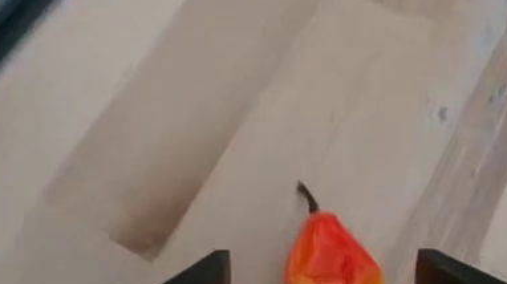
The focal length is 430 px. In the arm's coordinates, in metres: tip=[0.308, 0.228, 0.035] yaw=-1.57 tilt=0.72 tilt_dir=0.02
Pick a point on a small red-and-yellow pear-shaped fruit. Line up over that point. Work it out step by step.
Small red-and-yellow pear-shaped fruit: at (333, 272)
Where the gripper would land: (319, 276)
Offset right in the image ≈ 0.004 m
Offset up in the image ≈ 0.001 m
Image right, in the arm's axes = (cos(yaw), sin(yaw)) = (cos(-1.57), sin(-1.57)) = (0.001, -1.000)
Image up, in the arm's axes = (-sin(yaw), cos(yaw)) = (1.000, 0.001)
Move = offset right · image right + offset up · image up = 0.004 · (0.001, -1.000) + 0.001 · (1.000, 0.001) = (0.001, -0.004) m
Target = tip + move = (0.308, 0.228) + (0.001, -0.004) = (0.309, 0.224) m
Distance to move = √(0.001² + (-0.004)²) = 0.004 m
Lined up before moving (within 0.02 m)? 0.004 < 0.02, so yes
